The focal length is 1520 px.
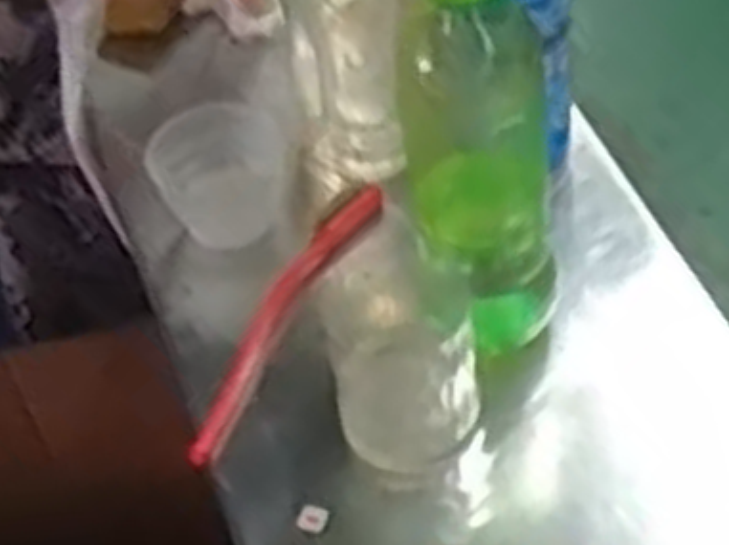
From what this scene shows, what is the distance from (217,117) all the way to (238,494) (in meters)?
0.199

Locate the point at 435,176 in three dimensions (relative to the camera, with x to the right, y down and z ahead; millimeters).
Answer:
(30, -41, 649)

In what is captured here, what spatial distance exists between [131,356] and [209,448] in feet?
1.281

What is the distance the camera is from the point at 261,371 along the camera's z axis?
69.2 centimetres

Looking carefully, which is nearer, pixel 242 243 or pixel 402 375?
pixel 402 375

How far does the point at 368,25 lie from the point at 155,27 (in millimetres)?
225

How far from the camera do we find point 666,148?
0.798m

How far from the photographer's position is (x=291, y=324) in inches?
27.76

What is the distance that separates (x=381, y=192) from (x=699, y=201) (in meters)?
0.164

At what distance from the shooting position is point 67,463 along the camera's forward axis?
3.569 ft

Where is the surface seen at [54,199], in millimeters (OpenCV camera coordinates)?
(-225, -53, 1111)

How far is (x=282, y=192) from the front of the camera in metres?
0.751

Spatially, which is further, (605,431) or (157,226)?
(157,226)

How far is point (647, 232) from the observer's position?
0.740m

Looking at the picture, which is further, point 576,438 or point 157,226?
point 157,226

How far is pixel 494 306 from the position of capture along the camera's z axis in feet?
2.185

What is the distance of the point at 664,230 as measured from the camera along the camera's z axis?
2.450 ft

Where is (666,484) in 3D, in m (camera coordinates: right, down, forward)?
(0.127, 0.089, 0.633)

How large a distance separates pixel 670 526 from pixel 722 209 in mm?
208

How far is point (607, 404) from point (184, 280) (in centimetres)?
21.6

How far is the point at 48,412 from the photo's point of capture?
1.064 m
